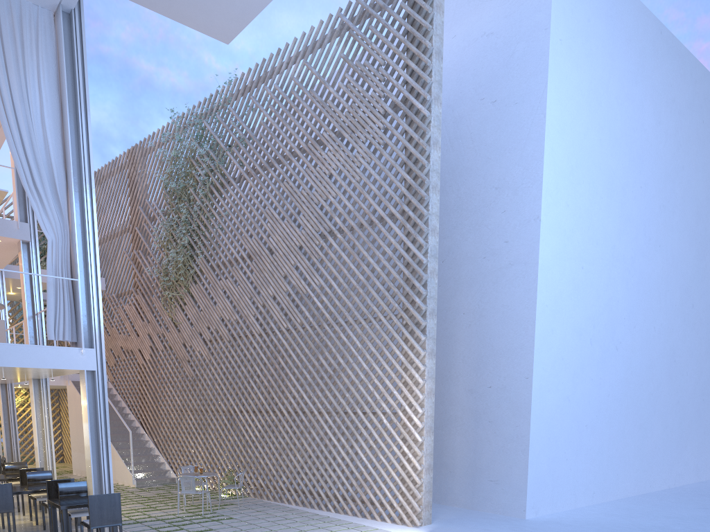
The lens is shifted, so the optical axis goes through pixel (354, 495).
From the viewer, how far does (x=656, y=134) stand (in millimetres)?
5669

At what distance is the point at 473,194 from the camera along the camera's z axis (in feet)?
16.6

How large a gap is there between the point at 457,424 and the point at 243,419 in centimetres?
224

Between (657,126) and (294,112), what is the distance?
3.60m

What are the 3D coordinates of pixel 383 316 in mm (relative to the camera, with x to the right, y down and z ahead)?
(226, -1437, 4595)

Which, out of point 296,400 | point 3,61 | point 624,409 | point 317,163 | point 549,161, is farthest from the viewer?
point 296,400

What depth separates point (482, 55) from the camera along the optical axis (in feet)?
15.9

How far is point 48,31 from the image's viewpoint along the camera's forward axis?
4.05m

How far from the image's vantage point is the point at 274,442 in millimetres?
5823

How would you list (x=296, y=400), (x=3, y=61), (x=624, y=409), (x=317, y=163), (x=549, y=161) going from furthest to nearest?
(x=296, y=400)
(x=624, y=409)
(x=317, y=163)
(x=549, y=161)
(x=3, y=61)

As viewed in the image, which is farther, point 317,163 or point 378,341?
point 317,163

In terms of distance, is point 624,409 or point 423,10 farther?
point 624,409

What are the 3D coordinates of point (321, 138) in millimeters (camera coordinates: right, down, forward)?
(-285, -3023, 4837)

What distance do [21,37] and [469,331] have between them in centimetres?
398

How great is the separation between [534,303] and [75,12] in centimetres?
397

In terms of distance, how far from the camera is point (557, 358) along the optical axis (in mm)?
5001

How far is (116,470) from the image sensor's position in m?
7.02

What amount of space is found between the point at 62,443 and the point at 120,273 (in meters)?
3.39

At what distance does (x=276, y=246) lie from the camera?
5.37 m

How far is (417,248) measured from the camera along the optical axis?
14.4ft

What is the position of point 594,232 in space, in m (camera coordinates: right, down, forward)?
(2.16, -2.37, 5.14)

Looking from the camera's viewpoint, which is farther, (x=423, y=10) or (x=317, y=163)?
(x=317, y=163)

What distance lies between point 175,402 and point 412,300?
3656 millimetres
